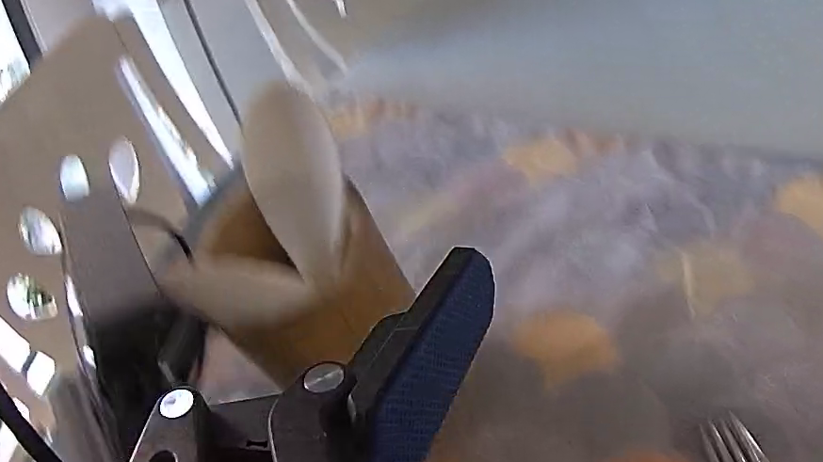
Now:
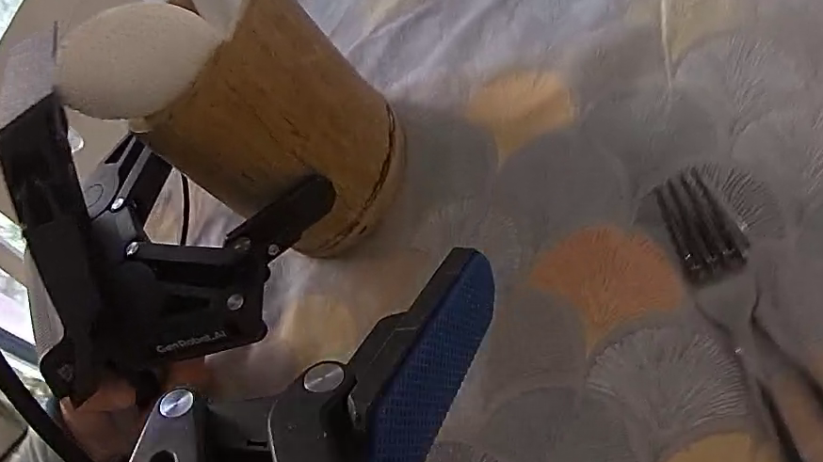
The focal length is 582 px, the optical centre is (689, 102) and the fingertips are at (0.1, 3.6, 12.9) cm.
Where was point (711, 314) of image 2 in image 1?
out of view
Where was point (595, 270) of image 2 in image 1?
out of view
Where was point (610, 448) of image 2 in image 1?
out of view
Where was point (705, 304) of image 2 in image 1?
out of view
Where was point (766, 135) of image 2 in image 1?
[777, 383]
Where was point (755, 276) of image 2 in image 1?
out of view
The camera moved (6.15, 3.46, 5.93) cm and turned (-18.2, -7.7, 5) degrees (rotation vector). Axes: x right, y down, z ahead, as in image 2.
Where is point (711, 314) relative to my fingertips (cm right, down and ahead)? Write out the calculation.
In image 1: out of view, so can't triangulate
Depth ≈ 19.9 cm
Right of the camera ≈ 0.8 cm
Down from the camera ≈ 7.6 cm
From the fingertips = (right, down, depth) − fingertips = (0.8, 7.6, 19.9) − (0.1, 3.6, 12.9) = (0.7, 4.0, 7.0) cm
Is that point where the fingertips would close? no
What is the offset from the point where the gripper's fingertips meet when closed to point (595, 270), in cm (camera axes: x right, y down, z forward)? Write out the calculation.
In image 1: out of view, so can't triangulate
Depth ≈ 21.5 cm
Right of the camera ≈ -3.6 cm
Down from the camera ≈ 6.5 cm
From the fingertips = (right, down, depth) − fingertips = (-3.6, 6.5, 21.5) − (0.1, 3.6, 12.9) = (-3.7, 2.9, 8.6) cm
Is that point where the fingertips would close? no
